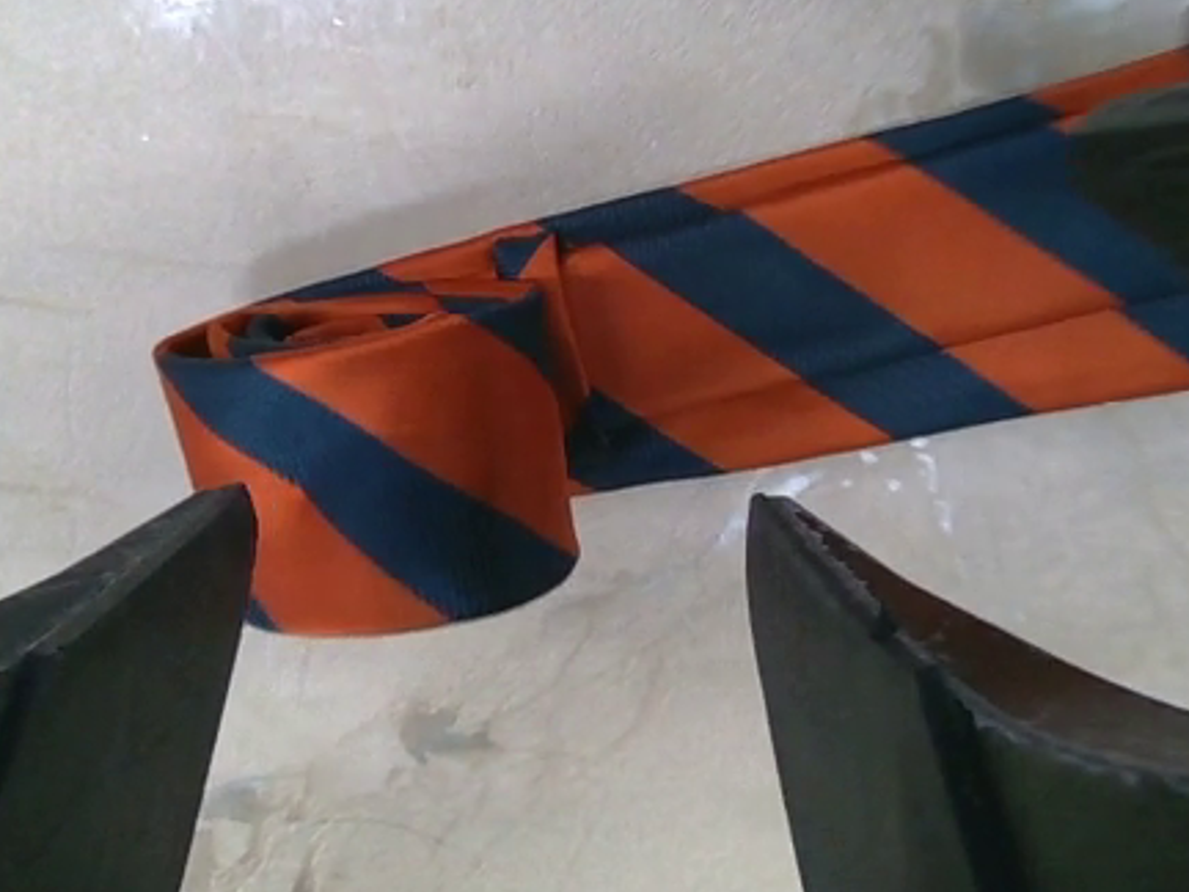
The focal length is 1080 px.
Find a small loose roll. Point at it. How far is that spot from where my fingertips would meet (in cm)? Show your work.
Where the fingertips would meet: pixel (495, 522), depth ~ 14.8 cm
Small loose roll: pixel (386, 447), depth ~ 16.7 cm
Forward = object depth - fingertip depth = 16.7 - 14.8 = 1.9 cm
Right of the fingertips ~ -1.8 cm
Down from the fingertips ~ -0.8 cm
Straight-line distance = sqrt(forward**2 + right**2 + down**2) = sqrt(1.9**2 + (-1.8)**2 + (-0.8)**2) = 2.7 cm
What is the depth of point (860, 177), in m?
0.19
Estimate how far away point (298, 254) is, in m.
0.22
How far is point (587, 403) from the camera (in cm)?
20.5
